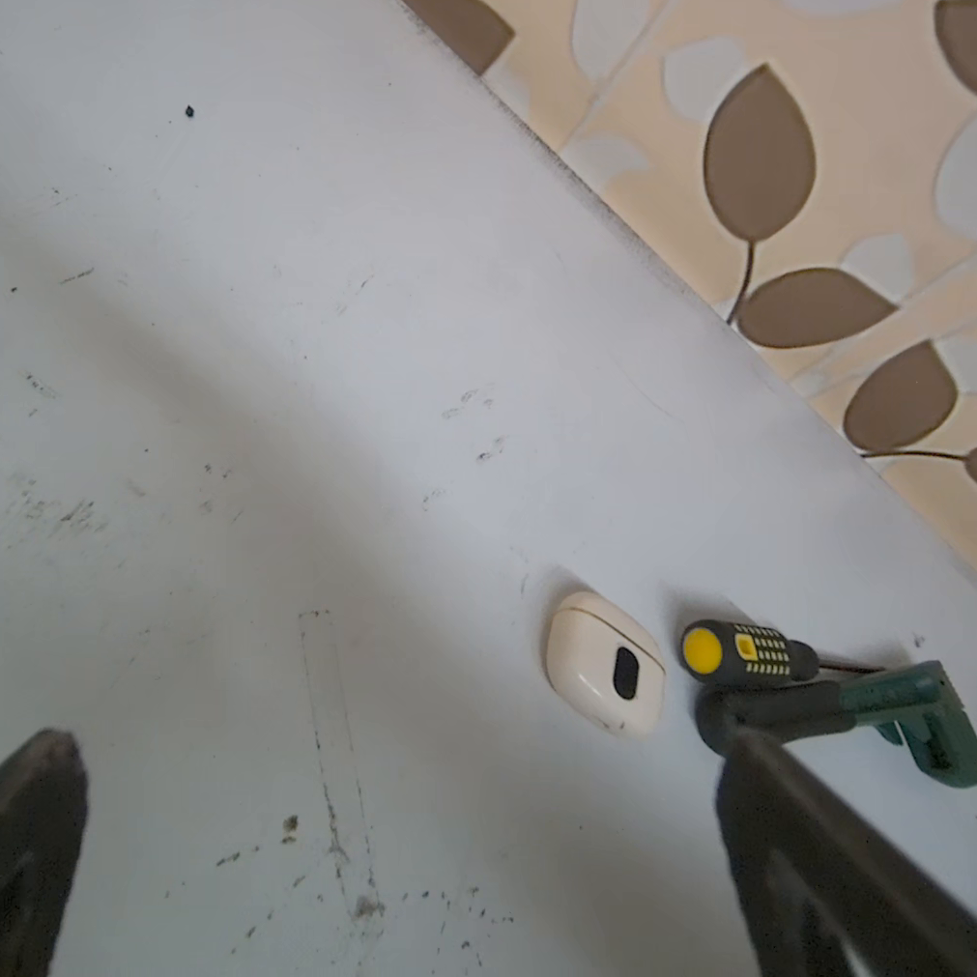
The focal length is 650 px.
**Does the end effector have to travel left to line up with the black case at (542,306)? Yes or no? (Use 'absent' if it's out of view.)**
absent

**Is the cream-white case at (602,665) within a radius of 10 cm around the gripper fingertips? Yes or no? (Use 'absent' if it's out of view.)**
no

